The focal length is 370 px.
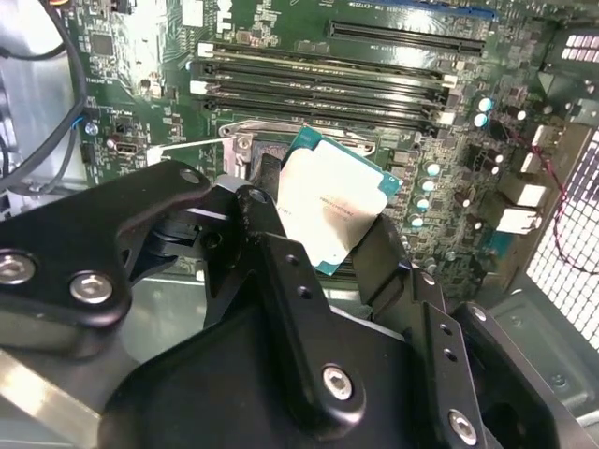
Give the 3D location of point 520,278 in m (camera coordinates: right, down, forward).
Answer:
(0.156, 0.039, 0.257)

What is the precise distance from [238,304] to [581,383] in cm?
19.5

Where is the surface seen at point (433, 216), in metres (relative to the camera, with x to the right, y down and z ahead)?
(0.101, -0.004, 0.275)

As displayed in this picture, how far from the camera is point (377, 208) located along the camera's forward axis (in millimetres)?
145

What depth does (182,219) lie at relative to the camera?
0.10 m

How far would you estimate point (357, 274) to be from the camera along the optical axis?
0.480 ft

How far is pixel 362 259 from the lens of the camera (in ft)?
0.48

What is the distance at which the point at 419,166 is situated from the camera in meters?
0.26

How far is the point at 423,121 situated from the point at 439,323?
0.17 metres

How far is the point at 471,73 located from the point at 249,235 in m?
0.20

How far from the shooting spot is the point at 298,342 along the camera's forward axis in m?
0.07

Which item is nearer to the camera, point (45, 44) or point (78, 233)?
point (78, 233)

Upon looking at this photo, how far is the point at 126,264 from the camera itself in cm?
8.6

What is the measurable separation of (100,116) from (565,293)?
0.31m

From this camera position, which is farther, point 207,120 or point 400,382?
point 207,120

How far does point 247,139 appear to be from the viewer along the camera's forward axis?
0.789 feet

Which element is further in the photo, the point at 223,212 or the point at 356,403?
the point at 223,212

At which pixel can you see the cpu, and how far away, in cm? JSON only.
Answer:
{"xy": [329, 209], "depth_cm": 14.5}
